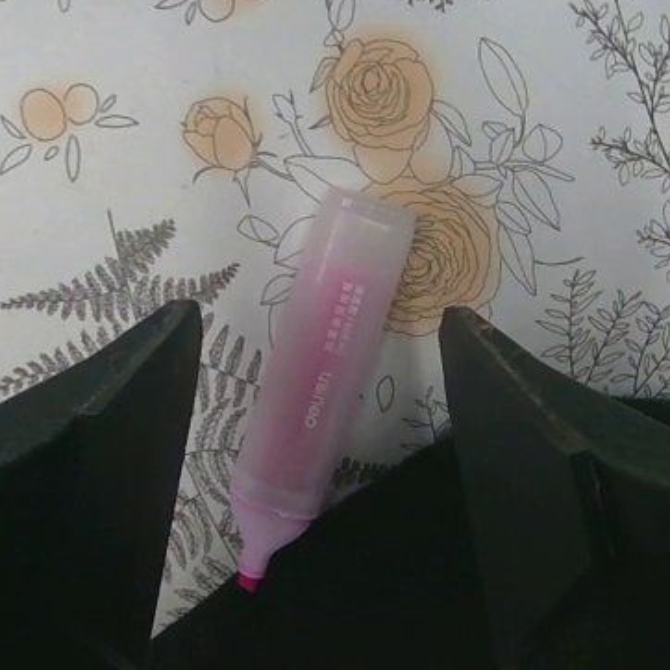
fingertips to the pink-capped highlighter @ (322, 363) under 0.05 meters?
Yep.
